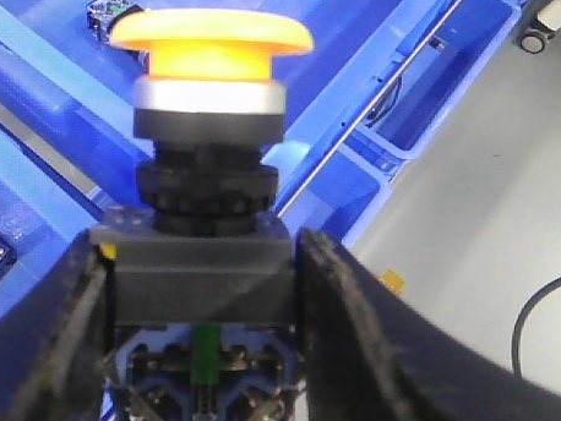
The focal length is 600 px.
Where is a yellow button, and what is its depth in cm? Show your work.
Position in the image: (197, 44)
Endpoints: (112, 44), (312, 44)
Size in the image = 312 - 112 = 200 px
Physical size ≈ 3.5 cm
Depth = focal length · physical size / size in the image = 600 · 3.5 / 200 = 10.5 cm
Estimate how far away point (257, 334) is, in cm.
10.1
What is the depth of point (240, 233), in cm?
10.2
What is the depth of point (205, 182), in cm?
9.8
